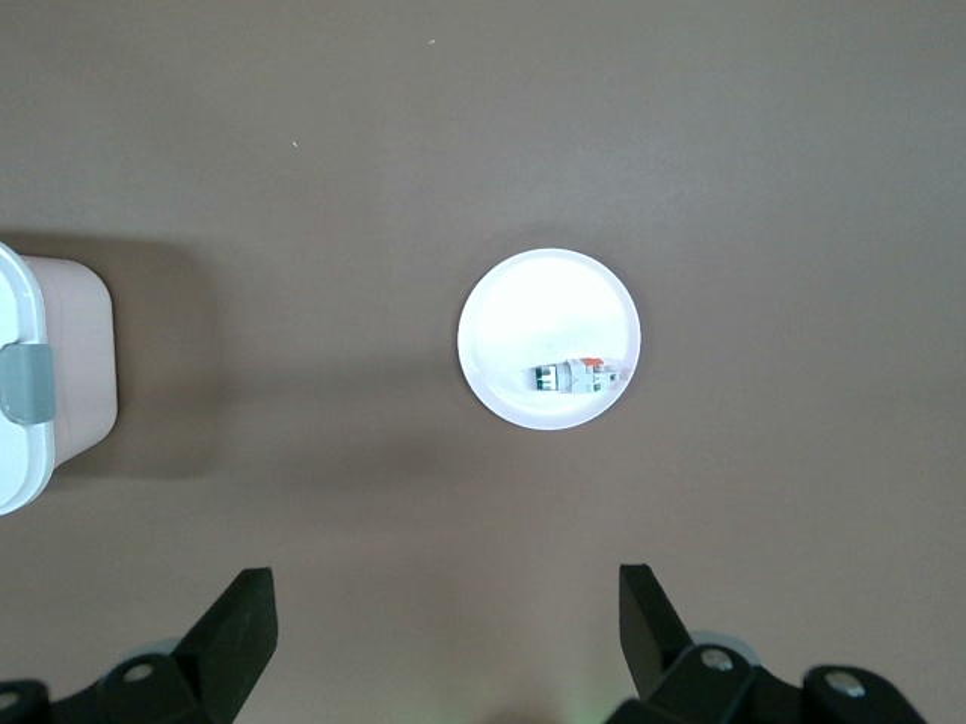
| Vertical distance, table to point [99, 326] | 0.037 m |
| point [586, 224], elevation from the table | 0.000 m |
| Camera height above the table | 0.607 m |
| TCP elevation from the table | 0.454 m |
